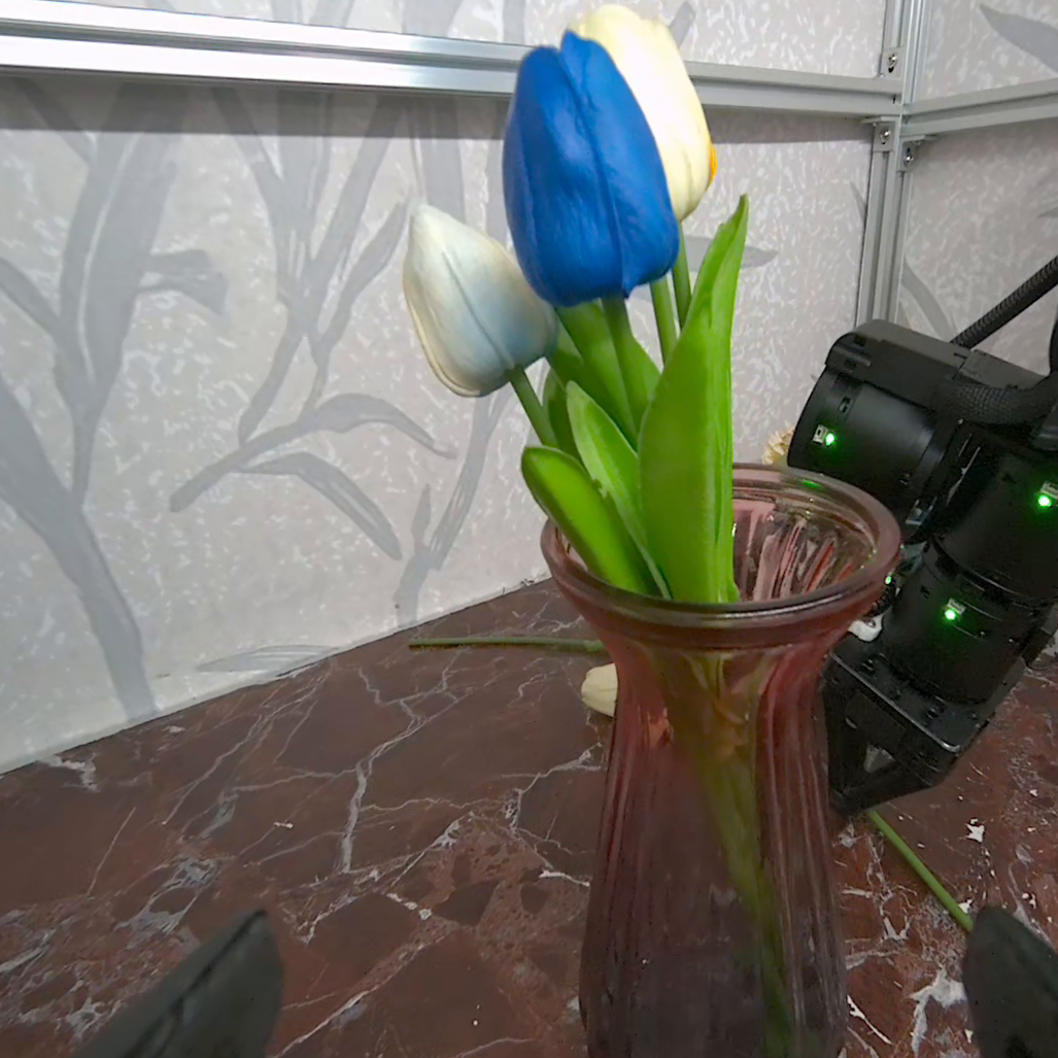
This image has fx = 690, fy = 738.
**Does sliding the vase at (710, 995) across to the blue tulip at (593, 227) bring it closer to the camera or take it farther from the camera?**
Closer.

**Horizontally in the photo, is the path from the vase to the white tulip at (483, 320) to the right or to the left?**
Left.

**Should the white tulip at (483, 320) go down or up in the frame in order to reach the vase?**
Down.

